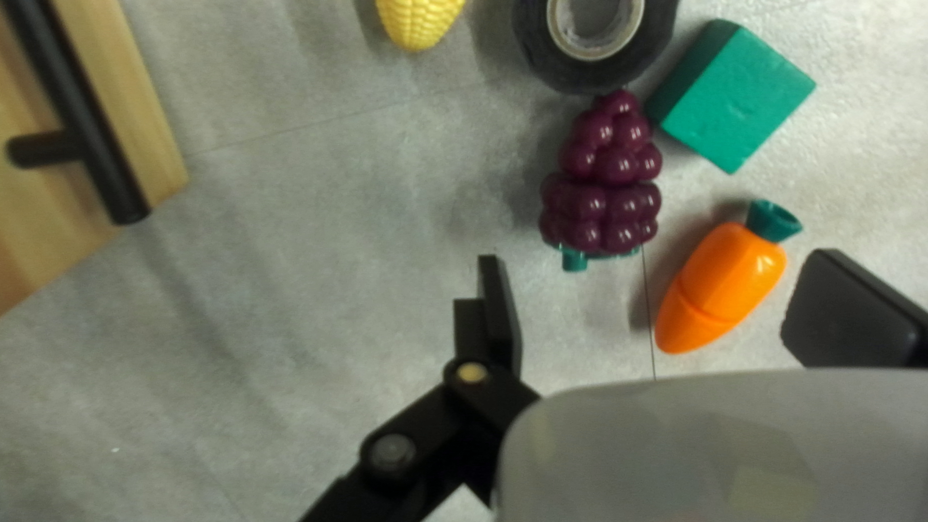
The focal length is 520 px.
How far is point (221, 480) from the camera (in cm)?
37.3
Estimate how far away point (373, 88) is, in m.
0.221
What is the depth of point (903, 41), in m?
0.192
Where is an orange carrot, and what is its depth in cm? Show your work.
Position in the image: (720, 289)
Edge pixels: (694, 252), (754, 307)
Size in pixels = √((754 − 694)² + (307 − 252)²) = 81 px
Actual size ≈ 3.3 cm
Distance = focal length × actual size ÷ size in pixels = 520 × 3.3 ÷ 81 = 21.2 cm
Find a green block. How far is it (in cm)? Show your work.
Position in the image: (731, 95)
Edge pixels: (680, 60), (773, 132)
Size in pixels = √((773 − 680)² + (132 − 60)²) = 118 px
Actual size ≈ 4.3 cm
Distance = focal length × actual size ÷ size in pixels = 520 × 4.3 ÷ 118 = 18.9 cm
